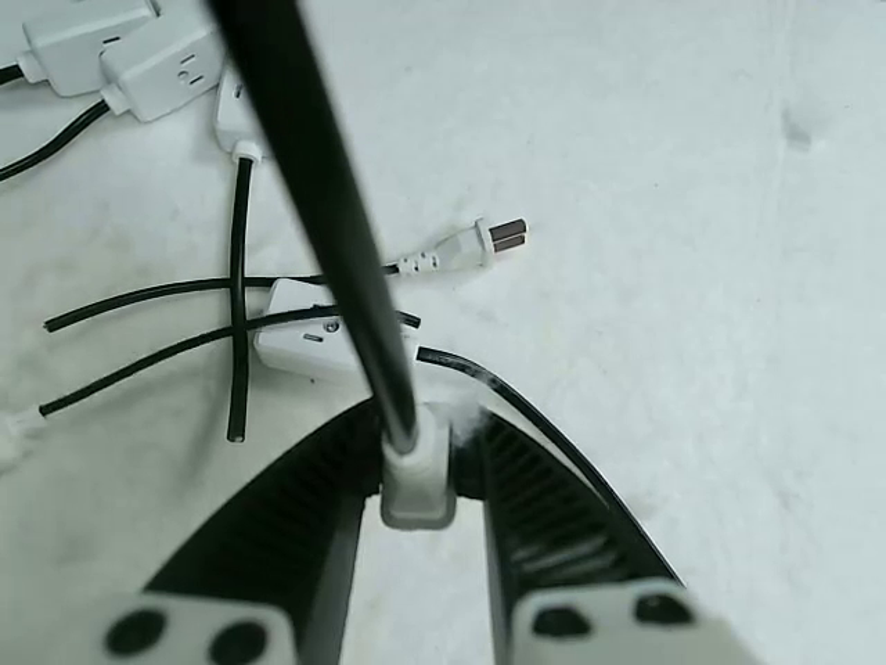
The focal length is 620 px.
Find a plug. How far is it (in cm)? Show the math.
Location: (416, 485)
Opposite edges: (382, 467), (449, 467)
Size in pixels = 449 − 382 = 67 px
Physical size ≈ 1.2 cm
Distance = focal length × physical size ÷ size in pixels = 620 × 1.2 ÷ 67 = 11.1 cm
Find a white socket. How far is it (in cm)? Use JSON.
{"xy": [312, 344], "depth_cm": 21.3}
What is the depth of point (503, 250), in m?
0.257
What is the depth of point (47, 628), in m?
0.190
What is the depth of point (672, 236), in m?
0.268
